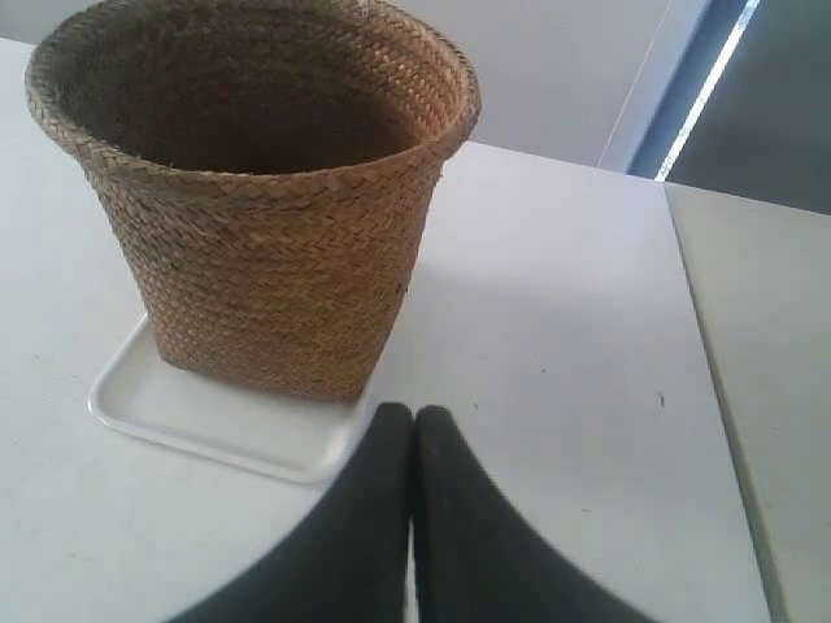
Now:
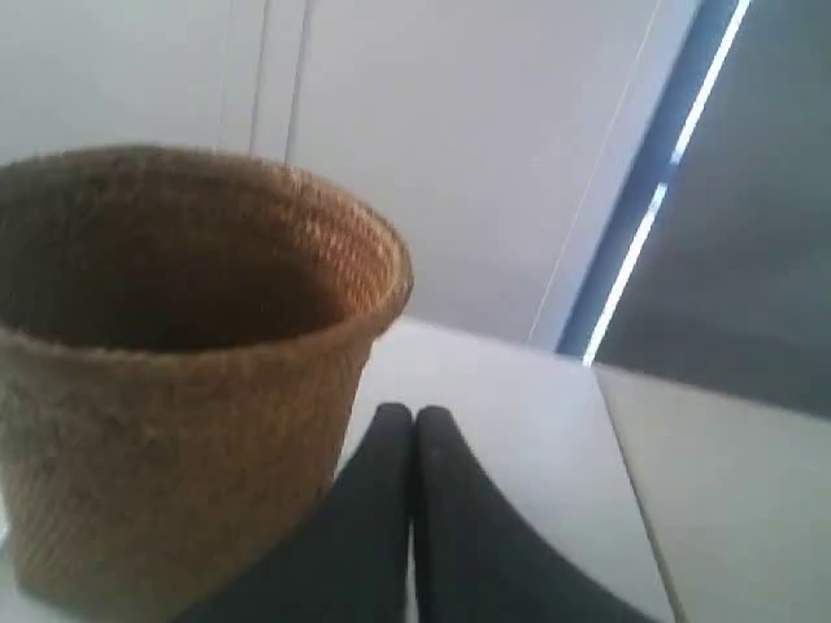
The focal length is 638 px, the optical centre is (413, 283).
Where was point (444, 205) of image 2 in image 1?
[516, 20]
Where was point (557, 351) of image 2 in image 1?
[629, 172]
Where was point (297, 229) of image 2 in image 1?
[367, 56]
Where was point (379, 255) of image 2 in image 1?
[447, 80]
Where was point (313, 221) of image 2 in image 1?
[381, 48]
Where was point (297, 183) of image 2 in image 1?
[364, 9]
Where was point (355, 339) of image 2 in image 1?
[426, 161]
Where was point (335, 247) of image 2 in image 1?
[404, 73]
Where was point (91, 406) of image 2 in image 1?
[208, 217]
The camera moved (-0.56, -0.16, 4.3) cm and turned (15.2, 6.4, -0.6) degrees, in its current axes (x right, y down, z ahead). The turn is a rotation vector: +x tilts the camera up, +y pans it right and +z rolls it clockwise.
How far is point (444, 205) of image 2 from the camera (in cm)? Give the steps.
Match in image 1: (516, 20)
Lens distortion: small
Without the rotation = (516, 20) rotated by (-15.2, -6.4, 0.6) degrees = (441, 205)
Shift in x = 441 - 444 = -3 px, too small to triangulate
Depth by eye ~ 104.4 cm
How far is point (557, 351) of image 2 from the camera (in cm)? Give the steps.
Match in image 1: (629, 172)
Lens distortion: small
Without the rotation = (629, 172) rotated by (-15.2, -6.4, 0.6) degrees = (550, 345)
Shift in x = 550 - 557 = -7 px, too small to triangulate
Depth by eye ~ 116.6 cm
